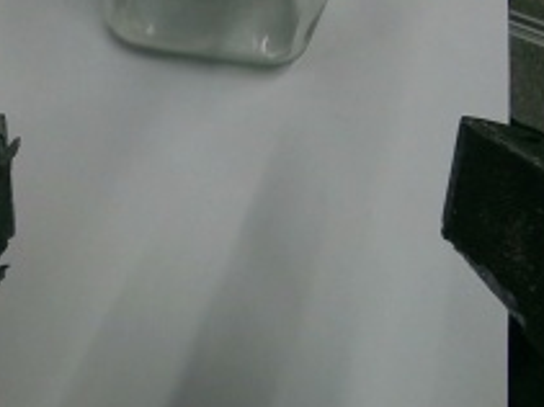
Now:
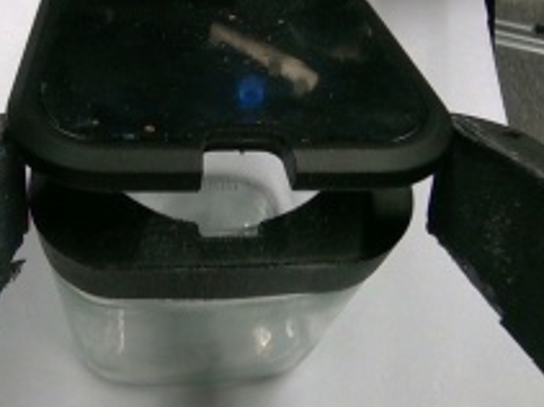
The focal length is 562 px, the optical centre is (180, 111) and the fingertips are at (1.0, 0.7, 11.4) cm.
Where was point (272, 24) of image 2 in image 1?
out of view
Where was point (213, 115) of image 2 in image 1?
out of view
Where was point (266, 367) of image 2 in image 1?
[267, 57]
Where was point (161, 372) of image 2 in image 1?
[172, 38]
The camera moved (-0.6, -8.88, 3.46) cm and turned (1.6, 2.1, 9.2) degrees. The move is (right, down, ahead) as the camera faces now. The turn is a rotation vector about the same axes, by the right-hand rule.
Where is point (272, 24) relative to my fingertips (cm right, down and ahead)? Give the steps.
In image 1: out of view, so can't triangulate
Depth ~ 10.4 cm
Right of the camera = (x - centre x) * depth / focal length = (272 - 180) * 10.4 / 562 = 1.7 cm
Down from the camera = (y - centre y) * depth / focal length = (24 - 111) * 10.4 / 562 = -1.6 cm
From the fingertips = (right, down, depth) - fingertips = (1.7, -1.6, 10.4) - (1.0, 0.7, 11.4) = (0.7, -2.3, -1.0) cm
If I closed now, would that point be between the fingertips? no
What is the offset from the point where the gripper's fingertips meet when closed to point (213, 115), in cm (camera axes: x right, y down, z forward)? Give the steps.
In image 1: out of view, so can't triangulate
Depth ~ 8.4 cm
Right of the camera = (x - centre x) * depth / focal length = (213 - 180) * 8.4 / 562 = 0.5 cm
Down from the camera = (y - centre y) * depth / focal length = (115 - 111) * 8.4 / 562 = 0.1 cm
From the fingertips = (right, down, depth) - fingertips = (0.5, 0.1, 8.4) - (1.0, 0.7, 11.4) = (-0.5, -0.6, -3.0) cm
If I closed now, would that point be between the fingertips? maybe
